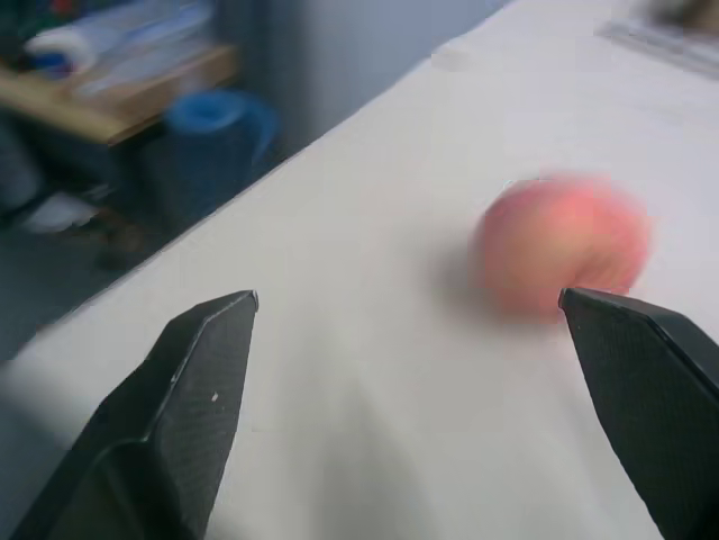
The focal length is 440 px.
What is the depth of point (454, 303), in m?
0.20
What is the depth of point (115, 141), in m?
0.82
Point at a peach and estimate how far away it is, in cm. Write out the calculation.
Pixel: (563, 242)
Endpoints: (475, 240), (647, 254)
Size in pixels = √((647 - 475)² + (254 - 240)²) = 173 px
Actual size ≈ 6.8 cm
Depth = focal length · actual size / size in pixels = 440 · 6.8 / 173 = 17.3 cm
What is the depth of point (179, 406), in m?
0.06
